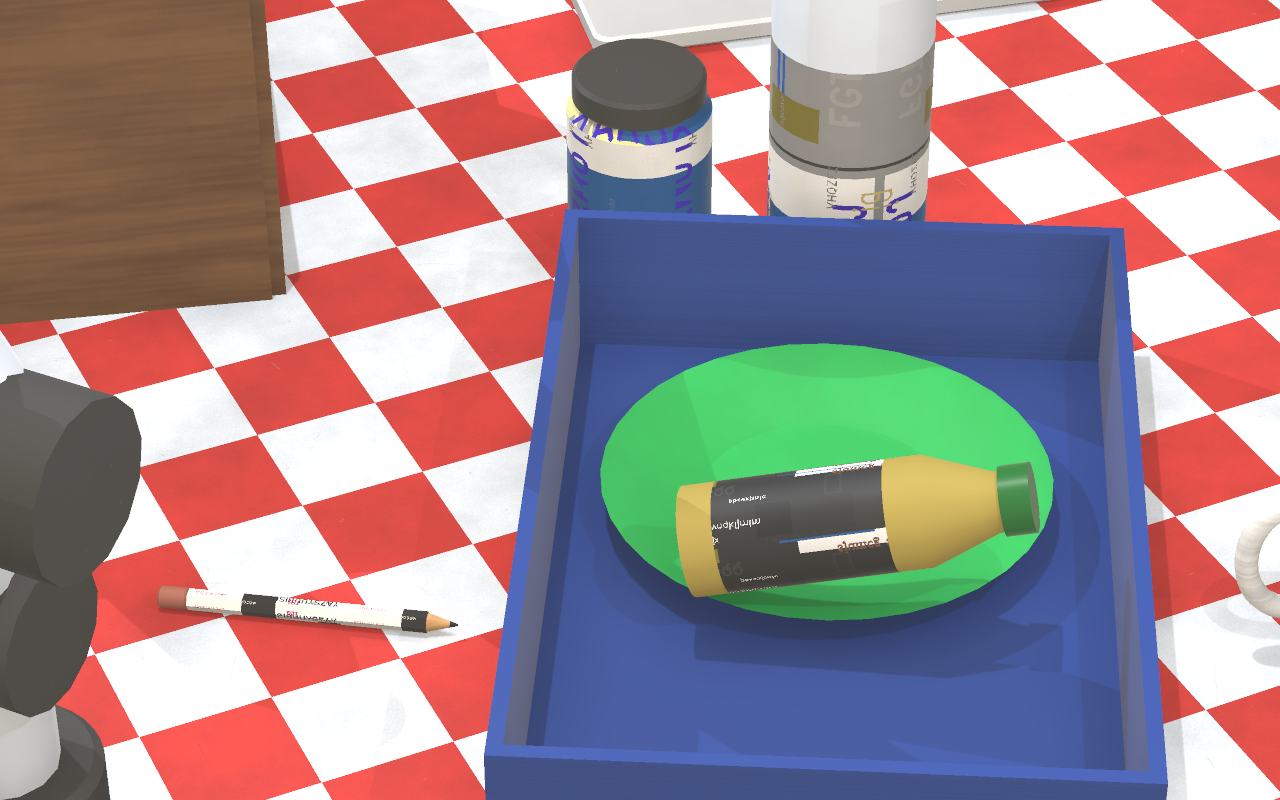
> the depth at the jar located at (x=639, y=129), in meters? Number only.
1.69
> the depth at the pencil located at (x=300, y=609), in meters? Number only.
1.54
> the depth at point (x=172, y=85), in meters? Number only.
1.66
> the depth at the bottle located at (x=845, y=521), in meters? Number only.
1.48
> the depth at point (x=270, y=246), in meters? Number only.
1.73
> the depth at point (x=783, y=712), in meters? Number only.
1.49
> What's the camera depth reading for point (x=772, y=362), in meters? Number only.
1.66
